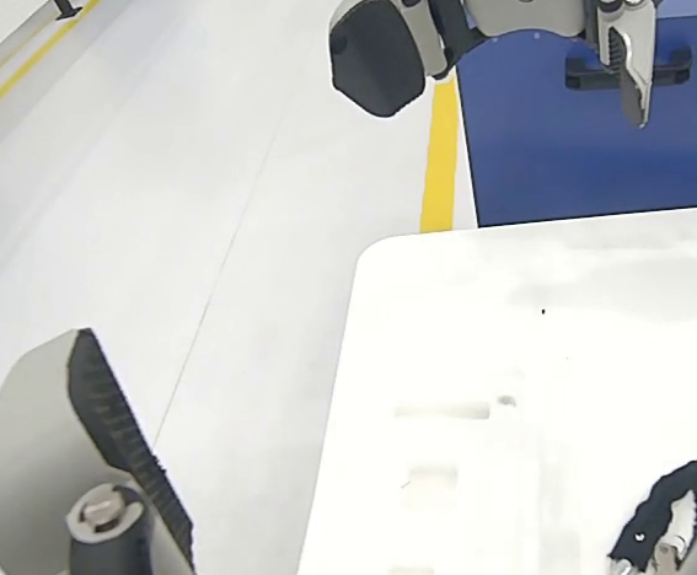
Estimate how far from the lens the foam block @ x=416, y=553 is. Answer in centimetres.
About 46.8 centimetres from the camera.
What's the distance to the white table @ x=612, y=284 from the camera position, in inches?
Estimated at 25.9 inches.
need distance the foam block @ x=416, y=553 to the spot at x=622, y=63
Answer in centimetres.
Straight line: 39.7 centimetres.
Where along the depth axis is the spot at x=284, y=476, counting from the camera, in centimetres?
128.5 centimetres, roughly.
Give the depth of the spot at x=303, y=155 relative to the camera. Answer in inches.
About 86.9 inches.
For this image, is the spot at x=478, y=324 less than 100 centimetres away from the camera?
Yes.
